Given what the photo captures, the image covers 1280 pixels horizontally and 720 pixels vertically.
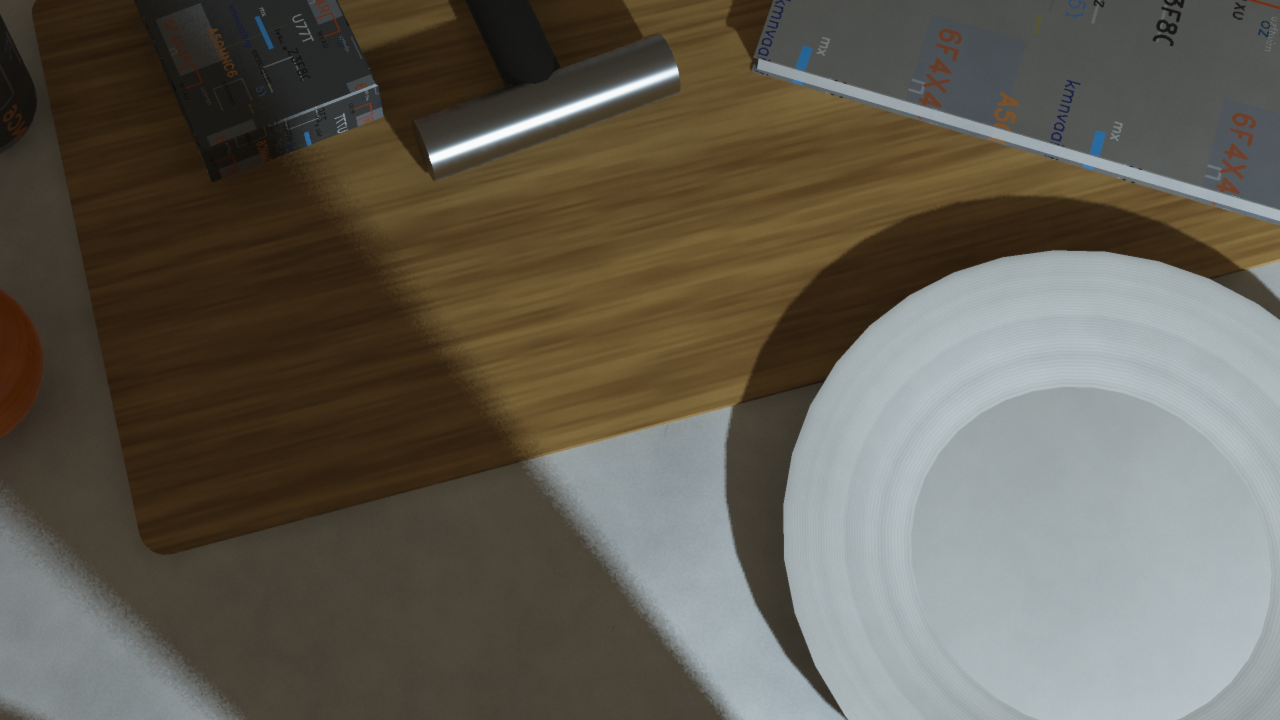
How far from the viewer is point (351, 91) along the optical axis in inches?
32.11

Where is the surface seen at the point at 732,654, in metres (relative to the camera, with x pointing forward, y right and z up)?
(0.759, 0.035, -0.112)

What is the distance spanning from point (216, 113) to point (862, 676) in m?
0.34

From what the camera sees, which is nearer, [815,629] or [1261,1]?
[815,629]

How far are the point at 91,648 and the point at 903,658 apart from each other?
30.6cm

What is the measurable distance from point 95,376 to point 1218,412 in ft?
1.47

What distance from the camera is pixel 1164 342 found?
802 mm

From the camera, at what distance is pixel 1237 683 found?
0.76 metres

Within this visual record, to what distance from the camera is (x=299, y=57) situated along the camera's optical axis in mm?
821

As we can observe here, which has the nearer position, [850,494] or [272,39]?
[850,494]

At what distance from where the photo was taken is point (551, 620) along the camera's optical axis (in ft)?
2.50

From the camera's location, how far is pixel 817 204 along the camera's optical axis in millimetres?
832

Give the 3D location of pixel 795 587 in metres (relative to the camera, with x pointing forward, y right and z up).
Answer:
(0.746, 0.058, -0.085)

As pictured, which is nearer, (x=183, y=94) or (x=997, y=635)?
(x=997, y=635)

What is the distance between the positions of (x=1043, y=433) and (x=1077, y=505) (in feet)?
0.10

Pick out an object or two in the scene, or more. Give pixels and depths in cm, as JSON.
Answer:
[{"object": "hammer", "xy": [539, 91], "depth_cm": 81.9}]

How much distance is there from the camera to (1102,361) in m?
0.80

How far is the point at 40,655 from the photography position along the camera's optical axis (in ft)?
2.46
